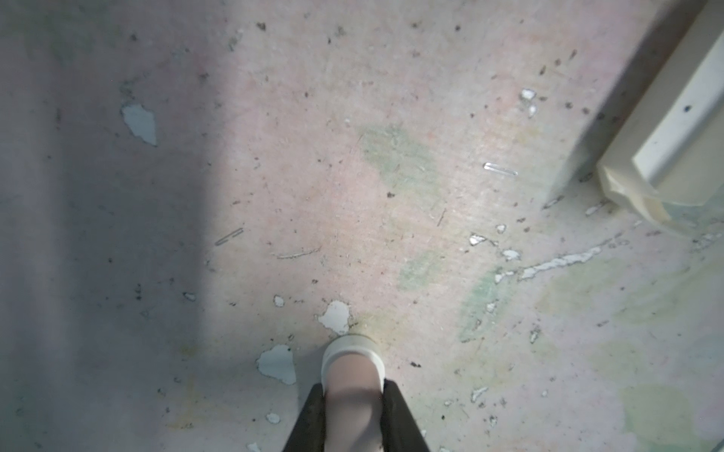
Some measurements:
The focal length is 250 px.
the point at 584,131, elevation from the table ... 0.00 meters
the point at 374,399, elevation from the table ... 0.02 meters
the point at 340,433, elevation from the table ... 0.03 meters
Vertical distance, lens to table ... 0.08 meters
